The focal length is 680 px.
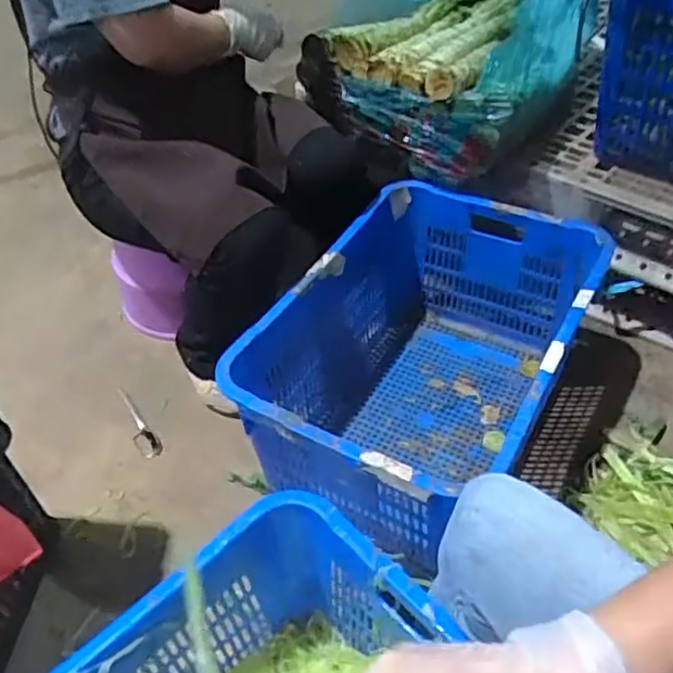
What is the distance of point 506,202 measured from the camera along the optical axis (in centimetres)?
120.8

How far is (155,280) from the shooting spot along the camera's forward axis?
1268 millimetres

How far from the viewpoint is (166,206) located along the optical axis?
1.021 m

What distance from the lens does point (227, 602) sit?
0.824 metres

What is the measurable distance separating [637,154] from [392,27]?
1.645 feet

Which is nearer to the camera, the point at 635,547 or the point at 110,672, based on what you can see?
the point at 110,672

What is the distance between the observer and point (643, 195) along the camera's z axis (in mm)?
1164

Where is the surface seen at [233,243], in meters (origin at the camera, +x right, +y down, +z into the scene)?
(-0.151, -0.137, 1.004)

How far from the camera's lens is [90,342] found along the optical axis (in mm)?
1373

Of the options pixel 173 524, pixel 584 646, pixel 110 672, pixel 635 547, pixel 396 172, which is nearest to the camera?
pixel 584 646

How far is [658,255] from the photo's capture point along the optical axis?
1.232 m

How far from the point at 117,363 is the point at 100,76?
547 millimetres

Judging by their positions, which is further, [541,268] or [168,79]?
[541,268]

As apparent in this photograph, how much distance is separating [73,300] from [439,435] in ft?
2.686

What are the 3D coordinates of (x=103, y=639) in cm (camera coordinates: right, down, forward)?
(-24.2, 31.5, 70.6)

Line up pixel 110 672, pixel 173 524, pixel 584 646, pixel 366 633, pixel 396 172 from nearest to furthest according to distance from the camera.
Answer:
pixel 584 646 → pixel 110 672 → pixel 366 633 → pixel 173 524 → pixel 396 172

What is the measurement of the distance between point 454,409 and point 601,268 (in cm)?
34.9

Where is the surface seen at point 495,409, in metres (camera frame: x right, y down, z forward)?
(0.286, 0.132, 1.221)

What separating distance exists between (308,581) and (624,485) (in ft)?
1.710

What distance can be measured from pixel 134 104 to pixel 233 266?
1.006ft

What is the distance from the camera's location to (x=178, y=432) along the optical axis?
122.5cm

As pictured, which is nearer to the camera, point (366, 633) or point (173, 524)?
point (366, 633)

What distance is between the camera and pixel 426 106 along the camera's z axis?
1.150 meters
